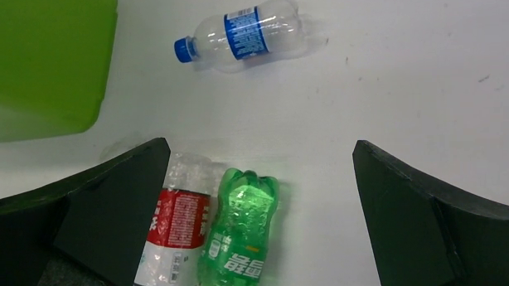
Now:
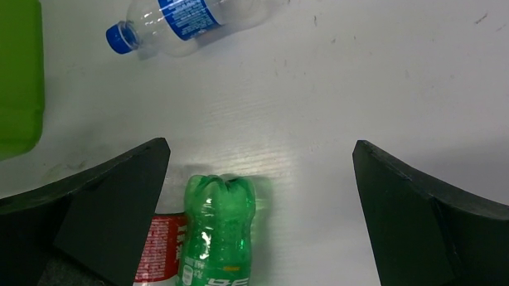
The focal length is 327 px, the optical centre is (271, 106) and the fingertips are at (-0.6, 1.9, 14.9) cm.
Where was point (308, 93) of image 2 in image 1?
[333, 117]
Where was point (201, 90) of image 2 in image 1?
[242, 102]
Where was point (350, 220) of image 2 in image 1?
[359, 227]
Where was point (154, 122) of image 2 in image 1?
[197, 122]
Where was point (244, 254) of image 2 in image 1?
[264, 241]
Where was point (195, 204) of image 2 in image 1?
[228, 191]
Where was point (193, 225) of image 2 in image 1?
[225, 207]
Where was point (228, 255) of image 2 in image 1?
[251, 237]
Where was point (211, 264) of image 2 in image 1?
[237, 241]
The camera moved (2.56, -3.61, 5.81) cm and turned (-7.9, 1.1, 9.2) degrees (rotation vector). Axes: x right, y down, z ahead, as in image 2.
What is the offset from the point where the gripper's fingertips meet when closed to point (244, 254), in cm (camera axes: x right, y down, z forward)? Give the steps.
Same point in image 1: (264, 241)
Lens distortion: small
Corrected for the turn = (264, 241) rotated by (7.9, -1.1, -9.2) degrees = (275, 191)
Disparity in y = 191 - 254 = -63 px
Pixels from centre = 191 - 106 = 85 px
Depth = (focal length * move down - pixels from centre * move ahead) / disparity = (327 * (-3.61) - 85 * 5.81) / (-63) = (-1180.47 - 493.85) / (-63) = -1674.32 / (-63) = 26.6 cm
Right of the camera ~ -2.2 cm
Down from the camera ~ 12.2 cm
Offset = (right, down, depth) - fingertips = (-2.2, 12.2, 26.6) - (-0.6, 1.9, 14.9) = (-1.6, 10.3, 11.7) cm
Would closing now pinch that exact spot? no
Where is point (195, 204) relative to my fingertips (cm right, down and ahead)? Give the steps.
Same point in image 1: (228, 191)
Lens distortion: small
Corrected for the turn = (228, 191) rotated by (7.9, -1.1, -9.2) degrees = (233, 151)
Disparity in y = 151 - 204 = -53 px
Pixels from centre = 151 - 106 = 45 px
Depth = (focal length * move down - pixels from centre * move ahead) / disparity = (327 * (-3.61) - 45 * 5.81) / (-53) = (-1180.47 - 261.45) / (-53) = -1441.92 / (-53) = 27.2 cm
Right of the camera = (x - centre x) * depth / focal length = (195 - 271) * 27.2 / 327 = -6.3 cm
Down from the camera = (y - centre y) * depth / focal length = (204 - 106) * 27.2 / 327 = 8.2 cm
Offset = (right, down, depth) - fingertips = (-6.3, 8.2, 27.2) - (-0.6, 1.9, 14.9) = (-5.7, 6.3, 12.3) cm
Would closing now pinch that exact spot? no
